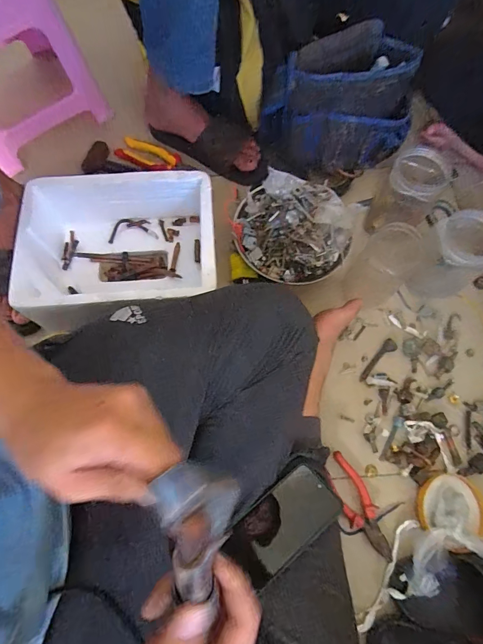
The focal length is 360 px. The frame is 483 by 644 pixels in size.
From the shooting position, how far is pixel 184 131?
28.98 inches

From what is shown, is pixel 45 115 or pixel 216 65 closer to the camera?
pixel 216 65

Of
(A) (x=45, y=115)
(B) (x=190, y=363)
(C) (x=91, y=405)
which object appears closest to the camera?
(C) (x=91, y=405)

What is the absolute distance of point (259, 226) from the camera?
0.620 meters

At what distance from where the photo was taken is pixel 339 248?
622 mm

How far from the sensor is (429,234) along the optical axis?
59.0 centimetres

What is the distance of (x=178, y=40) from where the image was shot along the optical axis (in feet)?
1.969

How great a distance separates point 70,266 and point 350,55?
0.637 metres

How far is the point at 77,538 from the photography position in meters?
0.385

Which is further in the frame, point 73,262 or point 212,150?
point 212,150

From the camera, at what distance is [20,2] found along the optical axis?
1.906ft

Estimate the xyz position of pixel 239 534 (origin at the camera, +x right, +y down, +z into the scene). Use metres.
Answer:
(-0.002, 0.261, 0.440)

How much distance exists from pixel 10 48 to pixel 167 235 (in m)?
0.634

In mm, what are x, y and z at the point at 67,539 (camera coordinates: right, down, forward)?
(-185, 231, 380)

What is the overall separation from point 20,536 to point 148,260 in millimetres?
463

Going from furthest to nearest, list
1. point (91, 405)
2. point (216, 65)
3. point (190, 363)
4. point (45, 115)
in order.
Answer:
1. point (45, 115)
2. point (216, 65)
3. point (190, 363)
4. point (91, 405)

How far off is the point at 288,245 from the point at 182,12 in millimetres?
400

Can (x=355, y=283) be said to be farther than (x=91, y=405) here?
Yes

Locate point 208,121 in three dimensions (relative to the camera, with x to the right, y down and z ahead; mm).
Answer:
(-65, -401, 717)

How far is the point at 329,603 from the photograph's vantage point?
40.1cm

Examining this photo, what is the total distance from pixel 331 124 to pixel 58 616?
0.800m

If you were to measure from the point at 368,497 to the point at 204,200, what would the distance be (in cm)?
52.9

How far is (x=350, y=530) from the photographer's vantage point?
1.753ft
